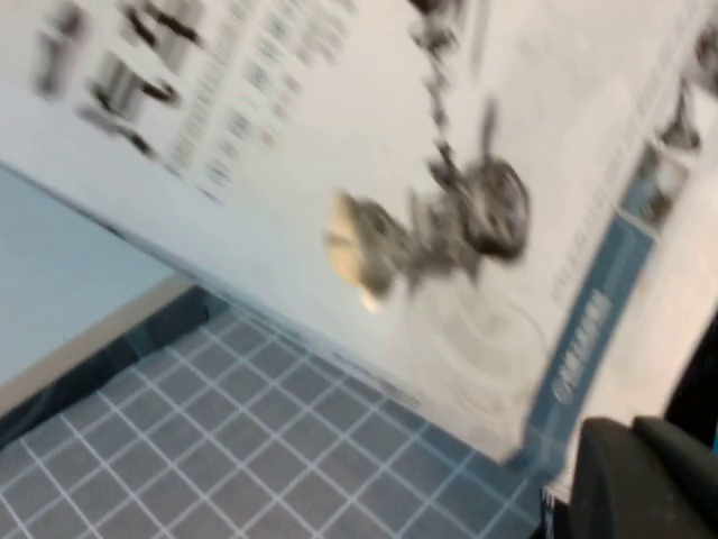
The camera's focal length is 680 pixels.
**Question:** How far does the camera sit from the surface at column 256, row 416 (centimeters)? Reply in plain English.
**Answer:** In camera coordinates, the surface at column 256, row 416 has a depth of 59.5 cm.

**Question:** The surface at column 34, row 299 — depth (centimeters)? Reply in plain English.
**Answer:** Measured from the camera, the surface at column 34, row 299 is 74.2 cm away.

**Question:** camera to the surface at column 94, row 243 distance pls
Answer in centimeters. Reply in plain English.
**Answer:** The surface at column 94, row 243 lies at roughly 80.9 cm from the camera.

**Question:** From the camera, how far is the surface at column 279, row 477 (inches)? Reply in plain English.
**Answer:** Looking through the camera, the surface at column 279, row 477 is about 21.6 in away.

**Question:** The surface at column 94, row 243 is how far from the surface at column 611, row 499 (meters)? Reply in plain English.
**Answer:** The direct distance between the surface at column 611, row 499 and the surface at column 94, row 243 works out to 0.799 m.

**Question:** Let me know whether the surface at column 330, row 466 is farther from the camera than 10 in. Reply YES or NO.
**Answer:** YES.

